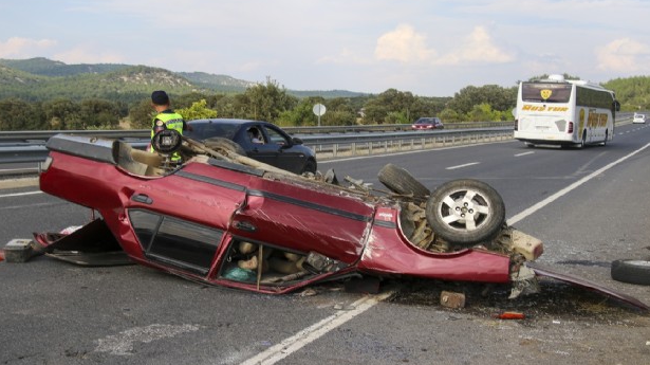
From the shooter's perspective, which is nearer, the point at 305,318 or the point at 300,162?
the point at 305,318

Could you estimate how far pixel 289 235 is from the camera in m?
5.78

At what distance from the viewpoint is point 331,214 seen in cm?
582

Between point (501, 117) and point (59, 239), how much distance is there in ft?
243

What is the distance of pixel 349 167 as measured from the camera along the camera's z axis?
68.3 ft

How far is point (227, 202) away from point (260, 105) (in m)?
43.9

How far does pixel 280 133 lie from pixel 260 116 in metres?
34.2

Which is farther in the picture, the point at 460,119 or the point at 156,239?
the point at 460,119

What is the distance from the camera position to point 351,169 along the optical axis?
2000 centimetres

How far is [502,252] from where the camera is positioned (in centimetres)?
578

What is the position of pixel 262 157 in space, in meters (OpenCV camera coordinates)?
(-1.16, -0.47, 13.24)

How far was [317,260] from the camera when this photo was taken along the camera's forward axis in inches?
229

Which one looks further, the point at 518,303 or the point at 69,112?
the point at 69,112

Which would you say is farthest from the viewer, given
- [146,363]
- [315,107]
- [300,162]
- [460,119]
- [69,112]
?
[460,119]

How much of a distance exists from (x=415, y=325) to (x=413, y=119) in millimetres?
73179

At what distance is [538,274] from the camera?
594cm

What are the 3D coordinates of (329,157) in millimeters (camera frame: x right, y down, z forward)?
(155, -928, 25968)

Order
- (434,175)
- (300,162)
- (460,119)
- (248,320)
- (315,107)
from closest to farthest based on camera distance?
(248,320), (300,162), (434,175), (315,107), (460,119)

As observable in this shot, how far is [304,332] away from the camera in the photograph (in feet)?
16.2

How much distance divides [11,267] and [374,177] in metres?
11.3

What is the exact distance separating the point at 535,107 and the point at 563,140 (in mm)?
2250

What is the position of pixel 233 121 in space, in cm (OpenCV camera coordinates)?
(-170, -114, 1316)

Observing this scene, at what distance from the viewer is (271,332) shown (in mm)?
4932
